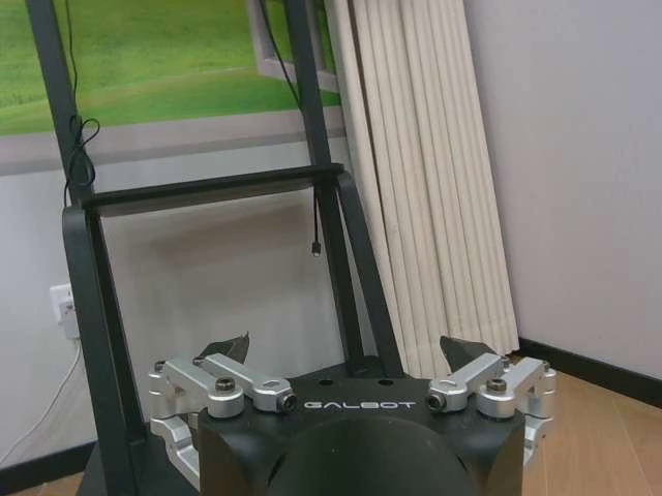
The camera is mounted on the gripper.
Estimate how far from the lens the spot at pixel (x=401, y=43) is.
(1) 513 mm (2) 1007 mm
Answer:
2
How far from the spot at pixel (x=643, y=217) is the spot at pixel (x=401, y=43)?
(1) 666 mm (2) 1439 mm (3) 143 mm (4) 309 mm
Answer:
1
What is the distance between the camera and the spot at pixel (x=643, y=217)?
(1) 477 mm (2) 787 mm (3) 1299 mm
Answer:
2
